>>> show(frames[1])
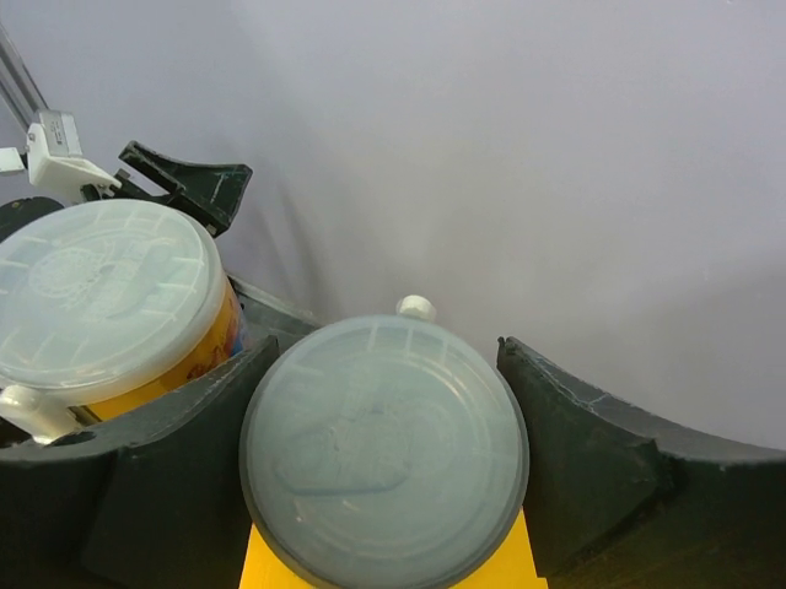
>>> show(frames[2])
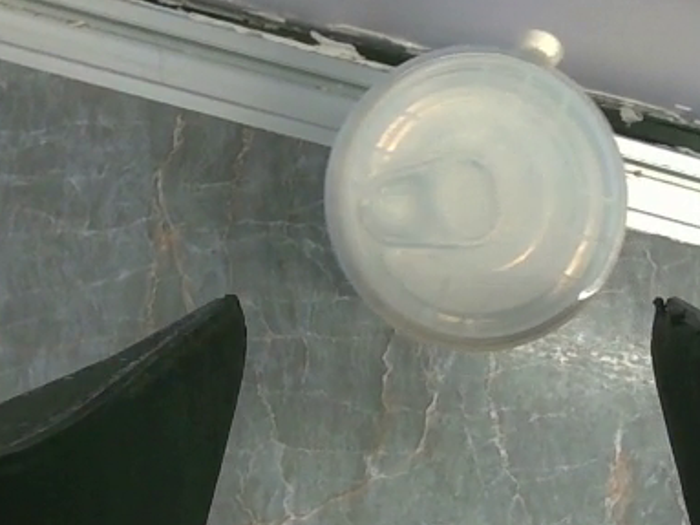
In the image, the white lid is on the right.
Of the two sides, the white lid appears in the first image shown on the left.
